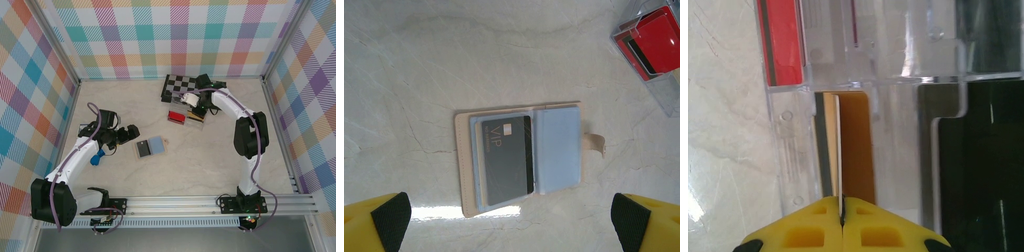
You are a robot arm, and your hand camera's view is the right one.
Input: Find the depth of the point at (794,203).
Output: The camera is 0.183 meters from the point at (794,203).
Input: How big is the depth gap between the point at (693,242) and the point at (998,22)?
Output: About 0.030 meters.
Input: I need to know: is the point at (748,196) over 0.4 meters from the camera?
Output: nope
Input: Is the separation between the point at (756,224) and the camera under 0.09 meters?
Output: nope
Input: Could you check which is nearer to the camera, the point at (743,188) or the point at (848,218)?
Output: It looks like the point at (848,218) is nearer.
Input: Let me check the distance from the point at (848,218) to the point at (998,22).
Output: About 0.137 meters, straight-line.
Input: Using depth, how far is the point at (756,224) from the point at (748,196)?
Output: That's roughly 0.021 meters.
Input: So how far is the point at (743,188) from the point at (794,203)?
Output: Looks like 0.037 meters.
